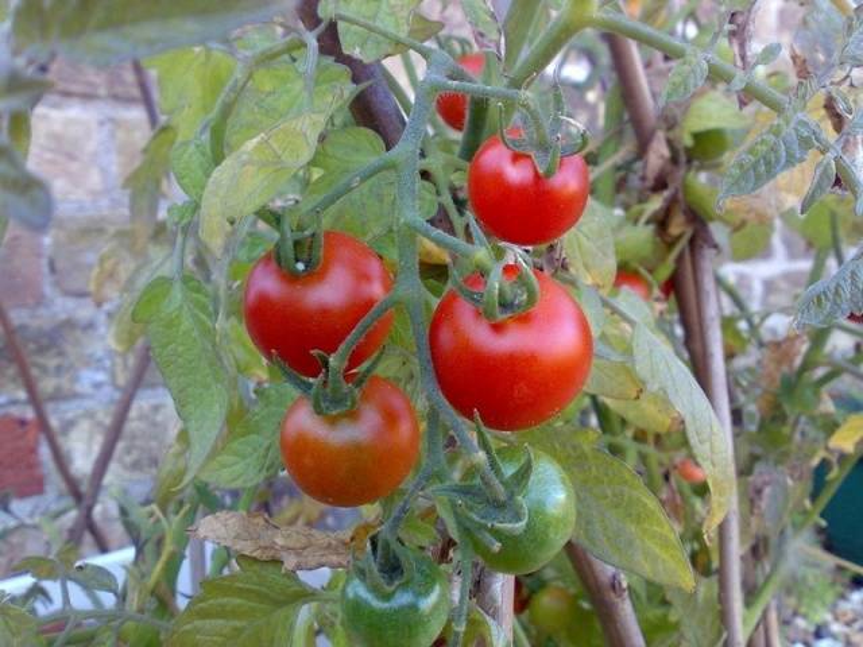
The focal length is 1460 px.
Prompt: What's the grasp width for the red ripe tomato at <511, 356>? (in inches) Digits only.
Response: 1.4

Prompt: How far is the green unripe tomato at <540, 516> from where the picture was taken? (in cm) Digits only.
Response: 30.5

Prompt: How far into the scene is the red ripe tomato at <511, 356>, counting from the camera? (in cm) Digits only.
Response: 30.5

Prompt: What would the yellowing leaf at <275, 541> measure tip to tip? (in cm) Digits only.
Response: 3.9

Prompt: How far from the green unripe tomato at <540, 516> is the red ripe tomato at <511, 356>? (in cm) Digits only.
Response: 3.4

